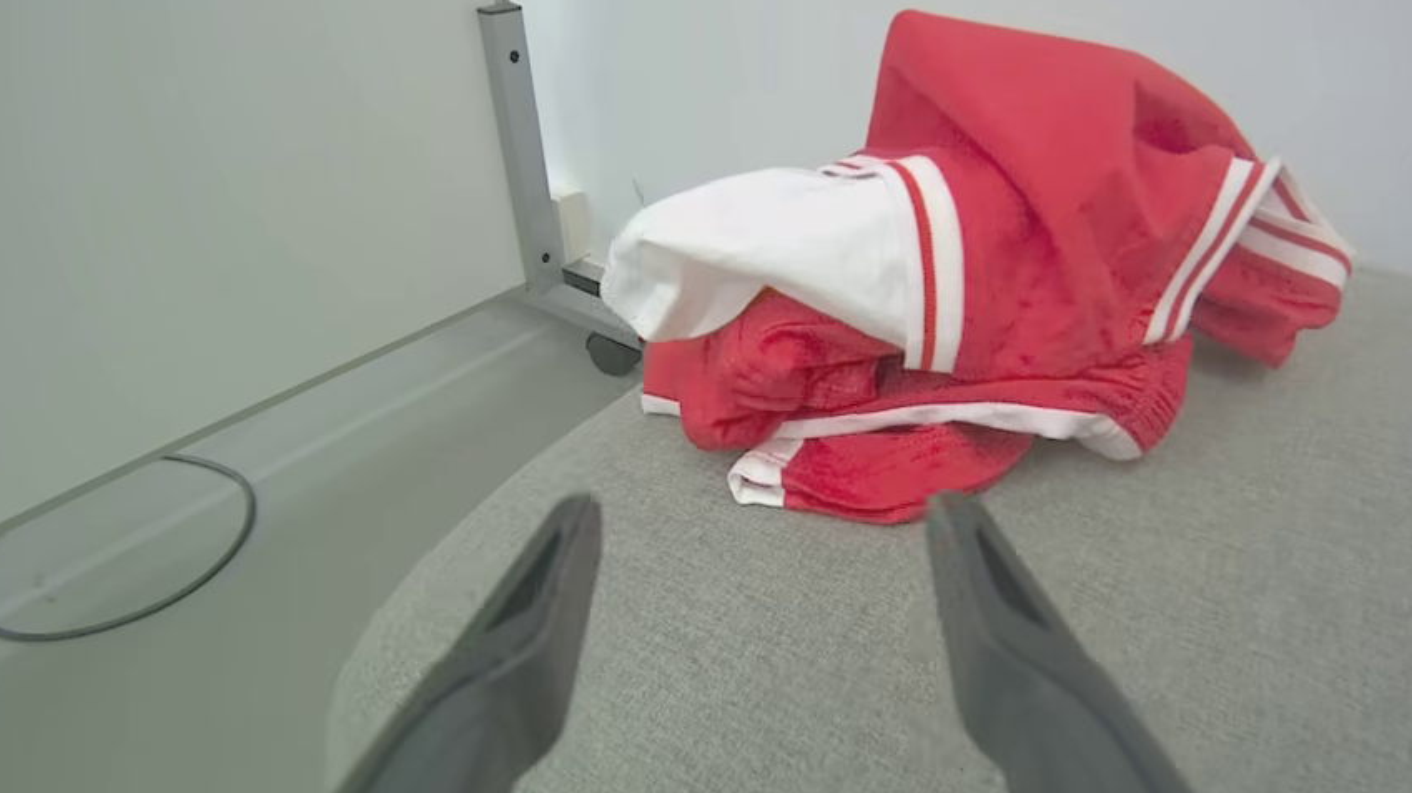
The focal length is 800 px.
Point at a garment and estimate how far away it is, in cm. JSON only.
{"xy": [1002, 278], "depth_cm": 23.9}
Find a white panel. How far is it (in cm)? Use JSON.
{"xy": [67, 115], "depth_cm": 55.2}
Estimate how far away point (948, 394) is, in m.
0.255
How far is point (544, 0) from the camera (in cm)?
86.7
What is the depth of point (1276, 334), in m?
0.285
